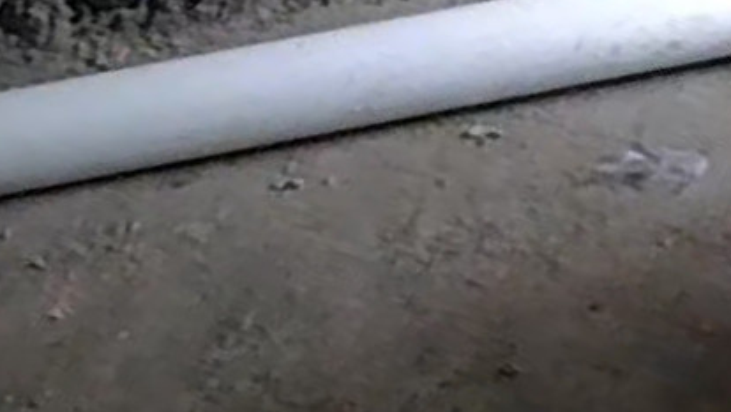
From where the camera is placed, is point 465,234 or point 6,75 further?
point 6,75

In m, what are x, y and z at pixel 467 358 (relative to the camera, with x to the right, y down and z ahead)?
(0.076, 0.115, 1.091)

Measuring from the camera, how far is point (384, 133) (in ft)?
4.268

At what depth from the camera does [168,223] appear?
121.7cm

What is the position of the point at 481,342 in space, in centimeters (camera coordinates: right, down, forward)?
(8.8, 10.4, 110.3)

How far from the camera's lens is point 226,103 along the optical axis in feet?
4.187

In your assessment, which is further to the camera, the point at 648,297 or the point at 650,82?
the point at 650,82

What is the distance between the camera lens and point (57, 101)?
4.103ft

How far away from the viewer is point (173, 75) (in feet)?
4.185

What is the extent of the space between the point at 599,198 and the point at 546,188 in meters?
0.046

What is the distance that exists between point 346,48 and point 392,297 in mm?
255

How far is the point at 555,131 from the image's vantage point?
4.263ft

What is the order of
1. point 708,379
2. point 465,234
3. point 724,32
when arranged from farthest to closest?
point 724,32, point 465,234, point 708,379

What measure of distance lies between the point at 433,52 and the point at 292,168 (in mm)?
167

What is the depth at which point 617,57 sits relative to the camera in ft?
4.332

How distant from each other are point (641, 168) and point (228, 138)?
1.201 feet

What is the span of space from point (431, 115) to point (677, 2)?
9.55 inches

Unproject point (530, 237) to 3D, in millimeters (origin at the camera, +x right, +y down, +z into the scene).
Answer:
(135, 26, 1186)

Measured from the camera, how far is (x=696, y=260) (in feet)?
3.827

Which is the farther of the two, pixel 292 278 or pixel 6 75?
pixel 6 75

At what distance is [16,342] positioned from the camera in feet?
3.697

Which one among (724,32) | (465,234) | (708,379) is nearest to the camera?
(708,379)

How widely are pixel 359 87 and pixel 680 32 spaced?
0.298m
